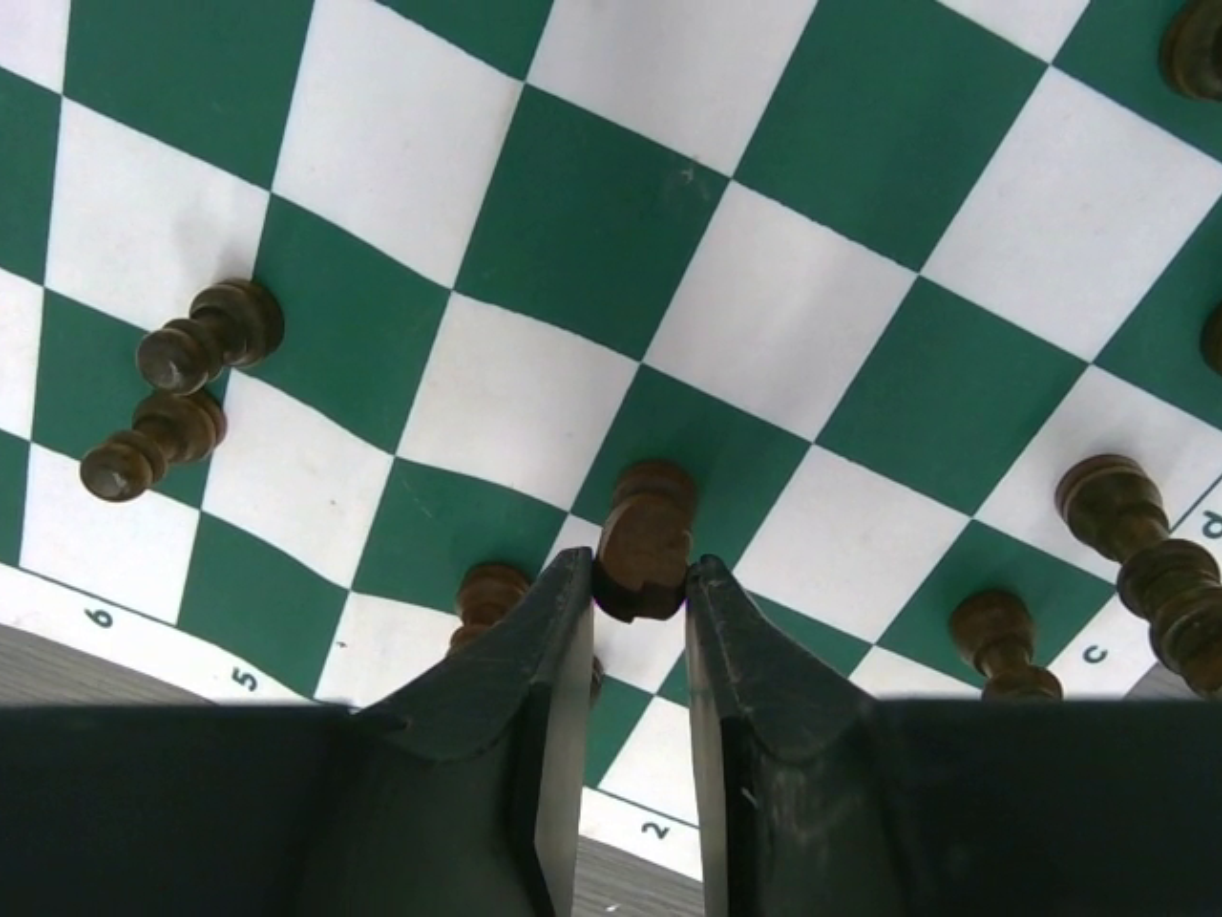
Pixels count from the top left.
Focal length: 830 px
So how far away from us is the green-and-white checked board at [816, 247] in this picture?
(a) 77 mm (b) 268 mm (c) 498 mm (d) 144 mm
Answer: d
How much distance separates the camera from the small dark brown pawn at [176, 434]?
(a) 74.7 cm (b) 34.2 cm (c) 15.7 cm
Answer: c
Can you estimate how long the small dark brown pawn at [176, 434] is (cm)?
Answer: 2.8 cm
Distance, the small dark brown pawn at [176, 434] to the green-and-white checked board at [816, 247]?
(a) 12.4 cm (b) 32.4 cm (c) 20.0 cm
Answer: a
